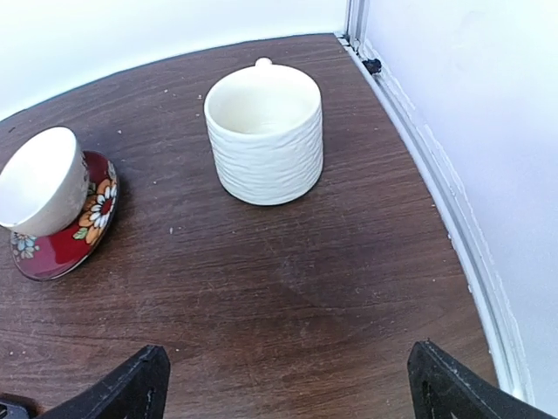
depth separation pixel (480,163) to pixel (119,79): 13.3 cm
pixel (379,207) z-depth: 26.2 cm
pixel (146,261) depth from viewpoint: 24.1 cm
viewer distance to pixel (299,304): 22.1 cm
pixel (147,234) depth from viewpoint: 25.5 cm
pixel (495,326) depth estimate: 20.7 cm
